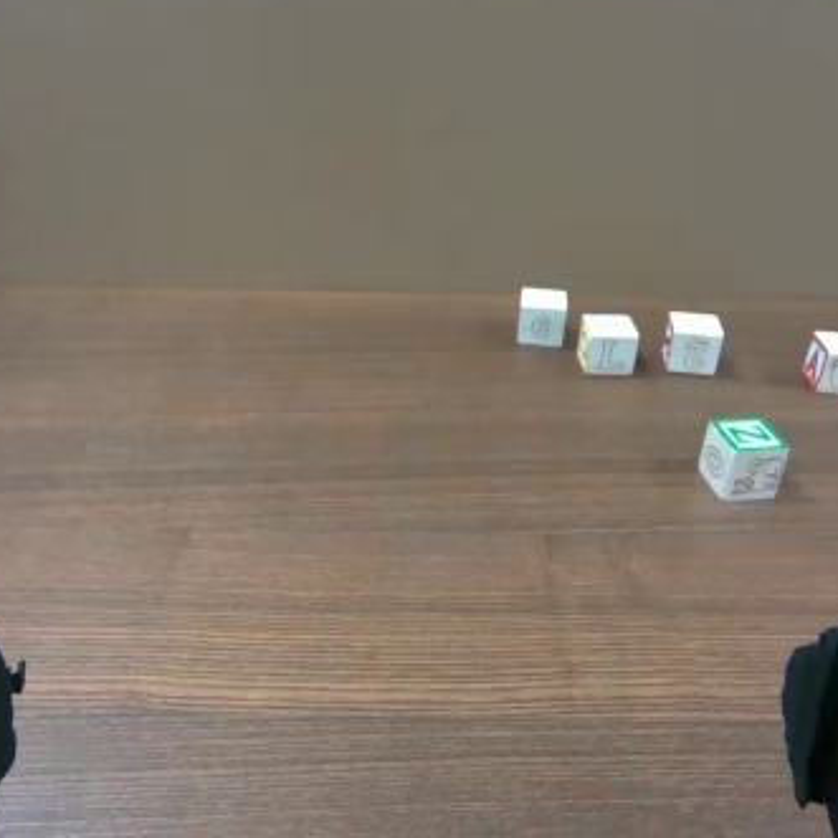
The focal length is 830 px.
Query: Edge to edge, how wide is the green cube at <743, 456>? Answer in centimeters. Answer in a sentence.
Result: That'd be about 4.2 centimetres.
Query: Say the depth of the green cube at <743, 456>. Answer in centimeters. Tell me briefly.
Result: Close to 39.9 centimetres.
